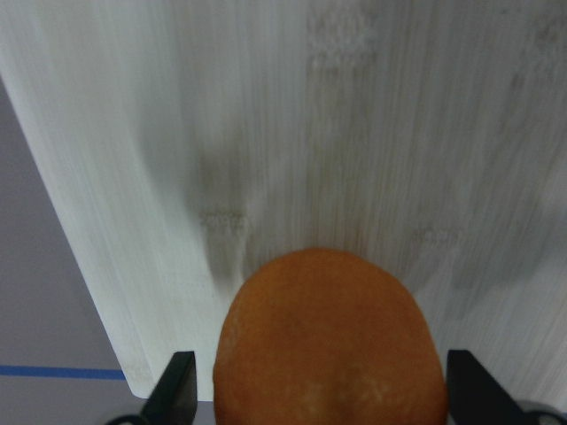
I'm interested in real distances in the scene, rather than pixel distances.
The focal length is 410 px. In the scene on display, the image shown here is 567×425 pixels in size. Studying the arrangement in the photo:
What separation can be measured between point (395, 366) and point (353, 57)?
0.083 meters

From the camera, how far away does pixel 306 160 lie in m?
0.131

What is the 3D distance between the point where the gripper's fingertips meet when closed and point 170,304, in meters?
0.066

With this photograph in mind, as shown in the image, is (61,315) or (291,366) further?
(61,315)

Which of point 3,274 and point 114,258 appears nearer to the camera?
point 114,258

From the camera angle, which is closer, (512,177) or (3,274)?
(512,177)

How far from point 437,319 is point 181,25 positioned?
14.3 cm

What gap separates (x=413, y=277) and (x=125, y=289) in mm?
117

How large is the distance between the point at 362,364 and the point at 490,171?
7.3 cm

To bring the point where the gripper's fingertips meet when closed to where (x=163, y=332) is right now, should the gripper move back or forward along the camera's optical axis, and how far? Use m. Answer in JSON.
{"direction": "forward", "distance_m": 0.025}

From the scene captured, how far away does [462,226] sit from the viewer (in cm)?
14.2

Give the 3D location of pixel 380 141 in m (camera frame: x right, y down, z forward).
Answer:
(0.029, -0.022, 0.126)

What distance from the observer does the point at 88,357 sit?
219mm

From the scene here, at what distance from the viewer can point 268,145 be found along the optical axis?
0.129 metres

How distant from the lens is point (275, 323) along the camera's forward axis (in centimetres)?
11.4

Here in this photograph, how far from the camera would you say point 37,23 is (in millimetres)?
113

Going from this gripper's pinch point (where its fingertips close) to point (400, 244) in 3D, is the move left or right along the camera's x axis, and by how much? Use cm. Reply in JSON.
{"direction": "right", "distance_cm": 2.9}

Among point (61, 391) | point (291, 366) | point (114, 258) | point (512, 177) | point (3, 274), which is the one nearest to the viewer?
point (291, 366)

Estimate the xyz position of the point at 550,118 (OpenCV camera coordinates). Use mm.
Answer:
(76, -28, 118)

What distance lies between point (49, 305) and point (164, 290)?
68 mm

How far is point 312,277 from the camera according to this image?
0.124m

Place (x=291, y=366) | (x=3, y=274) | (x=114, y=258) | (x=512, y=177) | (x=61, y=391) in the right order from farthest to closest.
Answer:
(x=61, y=391)
(x=3, y=274)
(x=114, y=258)
(x=512, y=177)
(x=291, y=366)

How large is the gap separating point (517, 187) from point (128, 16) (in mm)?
127

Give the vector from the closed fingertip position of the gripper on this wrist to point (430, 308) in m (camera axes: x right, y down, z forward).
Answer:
(0.046, -0.019, 0.006)

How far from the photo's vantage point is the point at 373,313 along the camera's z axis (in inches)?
4.52

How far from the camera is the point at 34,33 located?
114 mm

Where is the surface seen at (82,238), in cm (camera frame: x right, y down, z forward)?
(-7.7, 0.9, 15.6)
